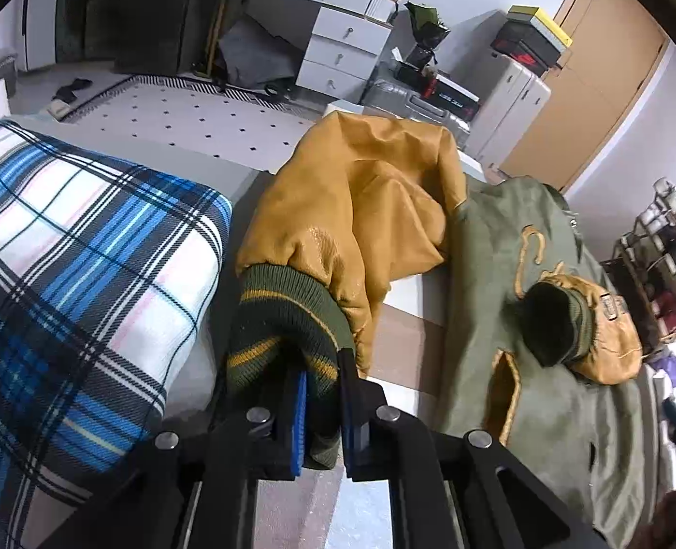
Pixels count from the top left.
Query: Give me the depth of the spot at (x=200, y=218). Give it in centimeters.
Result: 9.3 centimeters
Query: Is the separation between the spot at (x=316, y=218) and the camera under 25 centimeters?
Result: Yes
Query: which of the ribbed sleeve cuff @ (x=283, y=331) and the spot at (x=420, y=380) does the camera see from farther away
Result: The spot at (x=420, y=380)
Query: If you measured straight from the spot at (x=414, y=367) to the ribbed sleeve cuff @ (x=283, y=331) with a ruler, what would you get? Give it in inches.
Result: 4.8 inches
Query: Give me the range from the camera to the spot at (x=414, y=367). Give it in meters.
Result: 0.188 meters
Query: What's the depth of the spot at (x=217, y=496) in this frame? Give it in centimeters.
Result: 4.3 centimeters
